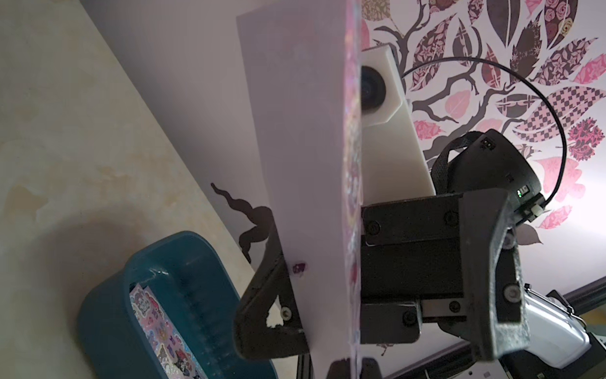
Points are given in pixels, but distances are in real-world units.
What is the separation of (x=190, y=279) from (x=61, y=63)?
0.295m

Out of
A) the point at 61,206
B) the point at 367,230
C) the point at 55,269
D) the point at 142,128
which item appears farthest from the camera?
the point at 142,128

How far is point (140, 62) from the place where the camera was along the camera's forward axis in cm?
63.8

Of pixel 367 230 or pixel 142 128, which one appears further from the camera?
pixel 142 128

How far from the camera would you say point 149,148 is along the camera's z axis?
539 mm

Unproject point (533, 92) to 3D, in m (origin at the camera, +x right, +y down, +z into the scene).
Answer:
(0.474, -0.187, 0.621)

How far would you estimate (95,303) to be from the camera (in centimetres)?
30.7

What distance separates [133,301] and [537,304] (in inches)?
16.11

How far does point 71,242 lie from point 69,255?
0.54 inches

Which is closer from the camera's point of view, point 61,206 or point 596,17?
point 61,206

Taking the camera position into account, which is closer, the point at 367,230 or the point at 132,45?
the point at 367,230

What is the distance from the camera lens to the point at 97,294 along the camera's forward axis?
0.311 metres

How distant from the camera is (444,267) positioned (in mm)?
161

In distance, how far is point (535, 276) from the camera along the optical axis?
755 mm

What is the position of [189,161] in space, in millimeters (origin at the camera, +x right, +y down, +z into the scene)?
(-218, -51, 692)

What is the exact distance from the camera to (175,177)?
571mm

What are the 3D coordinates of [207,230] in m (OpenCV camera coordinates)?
(-0.157, 0.065, 0.588)

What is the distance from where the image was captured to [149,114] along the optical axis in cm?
58.2

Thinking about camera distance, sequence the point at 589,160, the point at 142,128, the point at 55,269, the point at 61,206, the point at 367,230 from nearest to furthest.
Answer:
1. the point at 367,230
2. the point at 55,269
3. the point at 61,206
4. the point at 142,128
5. the point at 589,160

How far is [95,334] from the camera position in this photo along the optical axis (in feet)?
0.989

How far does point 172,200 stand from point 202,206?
0.076 m

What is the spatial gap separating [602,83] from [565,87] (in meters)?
0.081

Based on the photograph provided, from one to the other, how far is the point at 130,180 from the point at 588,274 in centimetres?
101.3
